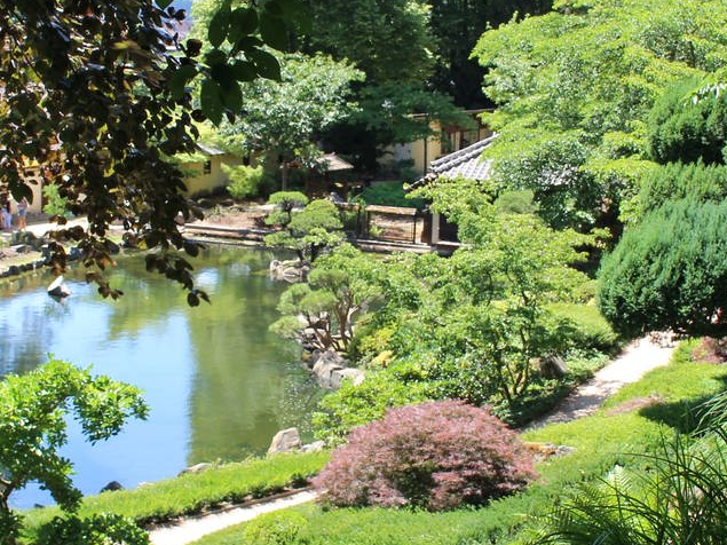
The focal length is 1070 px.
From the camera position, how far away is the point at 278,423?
14979 millimetres

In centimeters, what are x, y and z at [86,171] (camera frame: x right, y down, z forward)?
(-81, -30, 315)

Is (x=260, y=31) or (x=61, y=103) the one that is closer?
(x=260, y=31)

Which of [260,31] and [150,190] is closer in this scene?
[260,31]

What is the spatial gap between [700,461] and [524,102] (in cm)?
1517

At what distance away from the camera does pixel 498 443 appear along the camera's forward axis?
881cm

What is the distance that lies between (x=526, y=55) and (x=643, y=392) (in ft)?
30.8

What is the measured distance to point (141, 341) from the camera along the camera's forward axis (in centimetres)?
1908

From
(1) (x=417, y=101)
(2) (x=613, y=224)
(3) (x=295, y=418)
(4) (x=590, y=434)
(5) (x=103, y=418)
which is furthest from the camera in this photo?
(1) (x=417, y=101)

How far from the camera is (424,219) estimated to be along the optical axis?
27.0 m

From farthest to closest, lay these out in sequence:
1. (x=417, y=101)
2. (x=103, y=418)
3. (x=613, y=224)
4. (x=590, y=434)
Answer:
(x=417, y=101) → (x=613, y=224) → (x=590, y=434) → (x=103, y=418)

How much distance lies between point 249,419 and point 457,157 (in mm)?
11948

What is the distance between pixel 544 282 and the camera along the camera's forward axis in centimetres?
1335

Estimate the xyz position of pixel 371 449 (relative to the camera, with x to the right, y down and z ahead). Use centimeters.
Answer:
(7, 149, 914)

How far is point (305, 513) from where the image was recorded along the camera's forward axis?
30.2ft

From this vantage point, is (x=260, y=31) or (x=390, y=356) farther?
(x=390, y=356)

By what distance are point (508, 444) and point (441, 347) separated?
14.8 feet

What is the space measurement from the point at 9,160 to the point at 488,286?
403 inches

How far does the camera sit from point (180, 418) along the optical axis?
15.1 meters

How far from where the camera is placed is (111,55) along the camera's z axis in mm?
3038

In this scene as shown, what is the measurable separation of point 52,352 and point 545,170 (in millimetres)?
9201

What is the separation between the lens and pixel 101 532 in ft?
26.0

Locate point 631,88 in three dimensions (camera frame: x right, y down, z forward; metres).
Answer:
(4.11, -2.82, 16.29)
